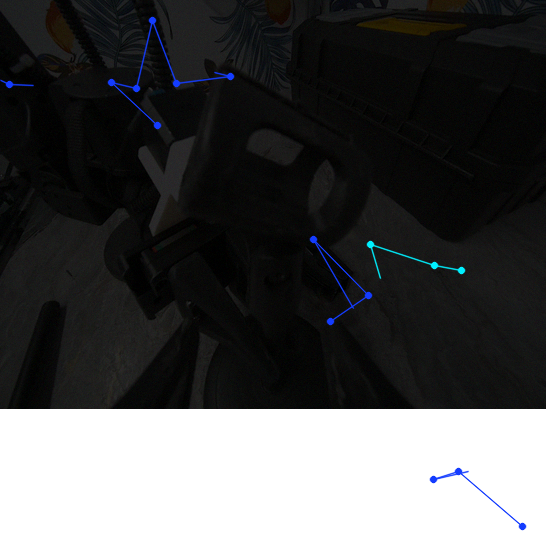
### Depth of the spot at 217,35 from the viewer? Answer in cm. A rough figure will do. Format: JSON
{"estimate_cm": 62}

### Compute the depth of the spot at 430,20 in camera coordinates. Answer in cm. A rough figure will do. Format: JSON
{"estimate_cm": 32}

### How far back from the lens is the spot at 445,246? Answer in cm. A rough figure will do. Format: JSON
{"estimate_cm": 29}

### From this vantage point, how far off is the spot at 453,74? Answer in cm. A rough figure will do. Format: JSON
{"estimate_cm": 22}

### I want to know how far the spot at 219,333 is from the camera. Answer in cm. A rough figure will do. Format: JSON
{"estimate_cm": 15}

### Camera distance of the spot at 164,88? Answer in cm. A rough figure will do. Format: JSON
{"estimate_cm": 13}

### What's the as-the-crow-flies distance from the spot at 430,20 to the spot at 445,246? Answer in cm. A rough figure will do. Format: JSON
{"estimate_cm": 29}

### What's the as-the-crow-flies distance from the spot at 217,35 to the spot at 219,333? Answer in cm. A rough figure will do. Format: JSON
{"estimate_cm": 71}

